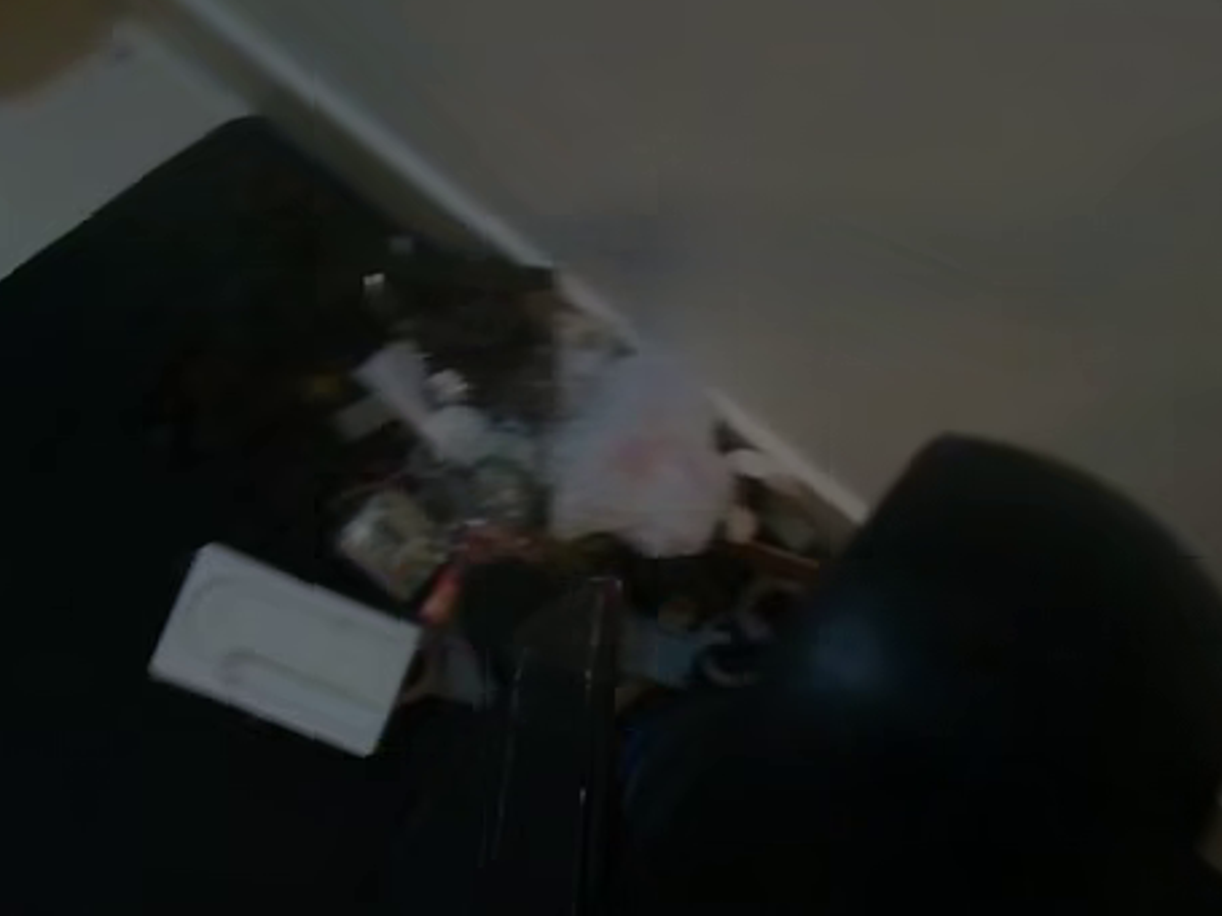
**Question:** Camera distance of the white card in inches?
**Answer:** 27.8

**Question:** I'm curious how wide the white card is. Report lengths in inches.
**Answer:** 3.6

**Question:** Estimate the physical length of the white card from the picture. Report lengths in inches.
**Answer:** 6.2

